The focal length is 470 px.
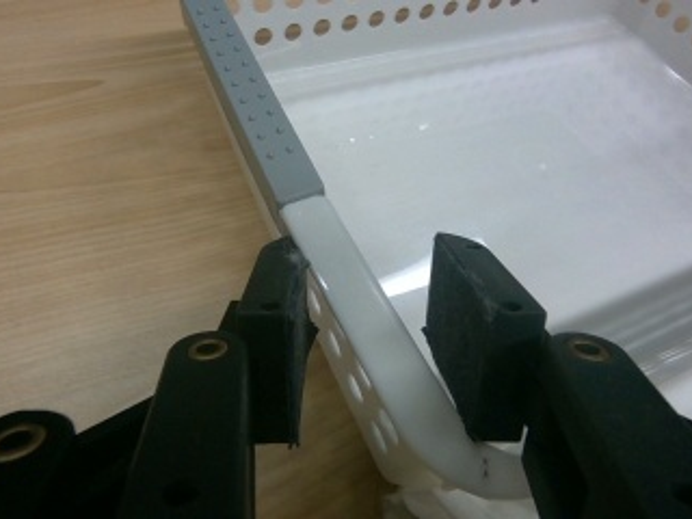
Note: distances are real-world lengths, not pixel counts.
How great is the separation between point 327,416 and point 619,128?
0.216m

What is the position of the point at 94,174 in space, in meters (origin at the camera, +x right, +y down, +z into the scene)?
(-0.105, -0.036, 0.190)

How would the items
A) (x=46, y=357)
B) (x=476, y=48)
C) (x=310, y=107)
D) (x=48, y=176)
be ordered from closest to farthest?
(x=46, y=357)
(x=48, y=176)
(x=310, y=107)
(x=476, y=48)

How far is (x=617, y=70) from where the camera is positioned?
0.277 m

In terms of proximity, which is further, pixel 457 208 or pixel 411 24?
pixel 411 24

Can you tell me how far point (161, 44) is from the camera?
0.777 ft

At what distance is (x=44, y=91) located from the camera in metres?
0.210

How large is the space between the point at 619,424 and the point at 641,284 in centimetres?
17.0

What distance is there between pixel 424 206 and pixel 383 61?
9.4 centimetres

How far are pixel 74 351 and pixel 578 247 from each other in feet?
0.663

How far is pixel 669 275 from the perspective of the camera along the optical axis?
0.206m

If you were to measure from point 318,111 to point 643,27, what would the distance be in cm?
21.8

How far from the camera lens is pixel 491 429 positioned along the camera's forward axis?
0.271 ft

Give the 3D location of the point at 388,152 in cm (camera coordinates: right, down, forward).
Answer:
(1.9, -4.9, 21.8)

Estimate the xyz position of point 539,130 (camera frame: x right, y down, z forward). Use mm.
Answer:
(97, -65, 240)

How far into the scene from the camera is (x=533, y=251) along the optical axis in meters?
0.201

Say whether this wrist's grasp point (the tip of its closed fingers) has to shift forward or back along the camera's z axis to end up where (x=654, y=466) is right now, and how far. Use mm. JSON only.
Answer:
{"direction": "back", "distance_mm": 61}

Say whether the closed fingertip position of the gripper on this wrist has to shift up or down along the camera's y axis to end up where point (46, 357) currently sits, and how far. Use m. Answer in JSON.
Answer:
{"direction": "down", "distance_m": 0.025}

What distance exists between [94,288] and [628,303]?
20.8 cm

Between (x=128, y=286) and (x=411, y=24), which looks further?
(x=411, y=24)

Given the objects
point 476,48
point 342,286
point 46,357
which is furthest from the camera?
point 476,48

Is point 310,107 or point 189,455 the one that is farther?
point 310,107

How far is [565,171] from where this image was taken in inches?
9.01

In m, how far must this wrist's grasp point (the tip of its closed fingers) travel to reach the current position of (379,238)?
0.081

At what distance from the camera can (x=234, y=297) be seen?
0.171 m

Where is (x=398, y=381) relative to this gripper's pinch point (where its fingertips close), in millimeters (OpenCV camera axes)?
(5, 15, -26)

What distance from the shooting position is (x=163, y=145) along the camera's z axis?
203mm
